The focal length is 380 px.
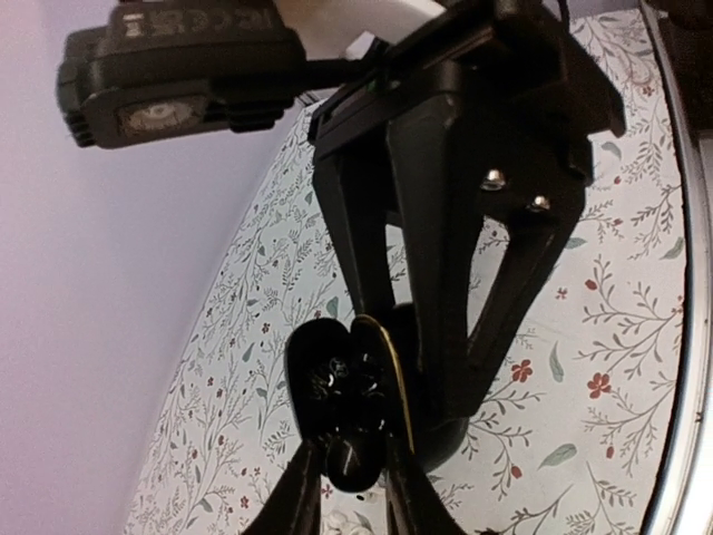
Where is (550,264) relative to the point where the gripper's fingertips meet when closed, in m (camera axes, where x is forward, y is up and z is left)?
(0.009, 0.051, -0.058)

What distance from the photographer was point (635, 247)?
0.799ft

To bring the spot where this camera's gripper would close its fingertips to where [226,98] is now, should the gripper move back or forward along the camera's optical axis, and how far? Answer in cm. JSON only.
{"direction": "back", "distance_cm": 2.2}

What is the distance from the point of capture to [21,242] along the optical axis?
1.527ft

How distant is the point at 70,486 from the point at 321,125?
78.7cm

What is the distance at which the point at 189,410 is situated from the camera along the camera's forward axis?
545 millimetres

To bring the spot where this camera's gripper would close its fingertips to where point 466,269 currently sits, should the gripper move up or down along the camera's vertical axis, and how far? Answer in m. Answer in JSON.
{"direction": "up", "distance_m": 0.050}

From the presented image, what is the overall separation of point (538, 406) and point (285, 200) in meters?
0.52

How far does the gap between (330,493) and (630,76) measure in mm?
533

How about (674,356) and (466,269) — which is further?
(674,356)

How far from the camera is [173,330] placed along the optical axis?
66.0 cm

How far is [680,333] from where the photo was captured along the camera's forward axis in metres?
0.20

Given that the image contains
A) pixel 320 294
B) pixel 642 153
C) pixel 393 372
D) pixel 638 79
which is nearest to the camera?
pixel 393 372

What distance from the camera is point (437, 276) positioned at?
0.09 metres

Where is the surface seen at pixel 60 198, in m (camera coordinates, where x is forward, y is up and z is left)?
(0.511, 0.108, 0.499)

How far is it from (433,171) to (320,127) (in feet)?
0.22

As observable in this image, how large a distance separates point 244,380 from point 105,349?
30.5 cm

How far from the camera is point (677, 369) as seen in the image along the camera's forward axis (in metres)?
0.19

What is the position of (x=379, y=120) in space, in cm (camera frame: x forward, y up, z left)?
(9.5, 3.7, -0.7)

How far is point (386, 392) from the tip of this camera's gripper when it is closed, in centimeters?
1.9

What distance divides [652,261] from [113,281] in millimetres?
744

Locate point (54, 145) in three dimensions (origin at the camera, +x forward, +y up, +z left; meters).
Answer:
(0.494, 0.201, 0.515)

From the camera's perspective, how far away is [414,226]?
0.09 m

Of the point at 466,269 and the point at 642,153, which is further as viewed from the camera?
the point at 642,153

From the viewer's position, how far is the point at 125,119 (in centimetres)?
6.7

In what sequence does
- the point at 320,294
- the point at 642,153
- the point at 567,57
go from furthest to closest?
1. the point at 320,294
2. the point at 642,153
3. the point at 567,57
